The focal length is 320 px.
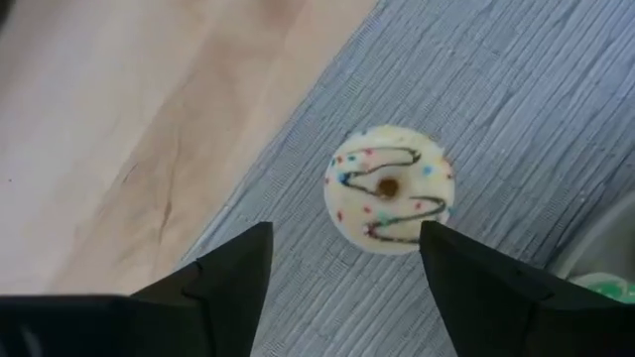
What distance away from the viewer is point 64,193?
14.2 centimetres

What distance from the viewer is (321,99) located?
0.451 feet

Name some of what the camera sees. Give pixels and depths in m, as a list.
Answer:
- grey woven mat (516, 109): 0.132 m
- small tan donut (390, 186): 0.123 m

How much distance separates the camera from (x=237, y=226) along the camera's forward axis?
137mm

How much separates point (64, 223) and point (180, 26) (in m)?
0.102

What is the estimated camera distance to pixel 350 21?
0.139m

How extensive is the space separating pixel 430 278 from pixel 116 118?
0.473 ft

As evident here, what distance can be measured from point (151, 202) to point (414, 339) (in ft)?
0.410

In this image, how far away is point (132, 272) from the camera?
0.454 ft

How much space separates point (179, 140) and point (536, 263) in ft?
0.519

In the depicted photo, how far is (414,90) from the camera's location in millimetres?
135

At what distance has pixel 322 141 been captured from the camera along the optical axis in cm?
13.6

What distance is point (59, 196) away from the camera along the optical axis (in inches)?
5.60

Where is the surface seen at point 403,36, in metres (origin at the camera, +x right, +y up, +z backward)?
(0.036, 0.062, -0.137)

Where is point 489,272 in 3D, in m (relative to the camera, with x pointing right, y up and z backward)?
(0.036, -0.019, -0.068)
